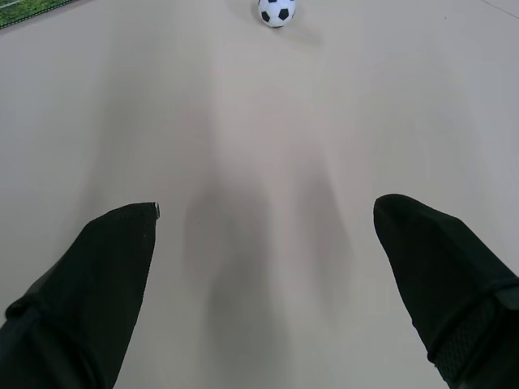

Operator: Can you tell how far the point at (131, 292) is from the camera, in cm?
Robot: ~7.9 centimeters
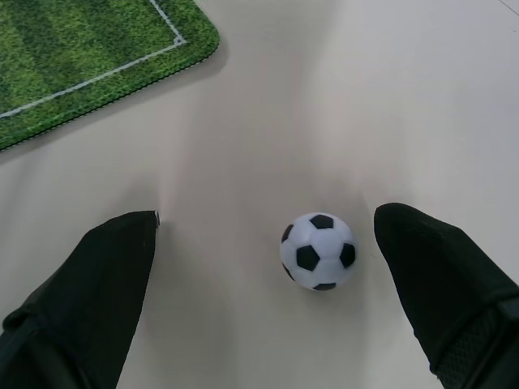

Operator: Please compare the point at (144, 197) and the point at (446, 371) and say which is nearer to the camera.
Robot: the point at (446, 371)
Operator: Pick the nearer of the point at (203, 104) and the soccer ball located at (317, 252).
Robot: the soccer ball located at (317, 252)
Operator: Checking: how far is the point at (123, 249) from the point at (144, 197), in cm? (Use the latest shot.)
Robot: ~3.6 centimeters
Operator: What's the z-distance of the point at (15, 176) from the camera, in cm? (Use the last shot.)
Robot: ~10.4 centimeters
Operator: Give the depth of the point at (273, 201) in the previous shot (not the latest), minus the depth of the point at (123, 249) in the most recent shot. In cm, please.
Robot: 6.7 centimeters
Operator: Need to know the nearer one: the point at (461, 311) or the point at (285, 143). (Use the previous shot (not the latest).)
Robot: the point at (461, 311)
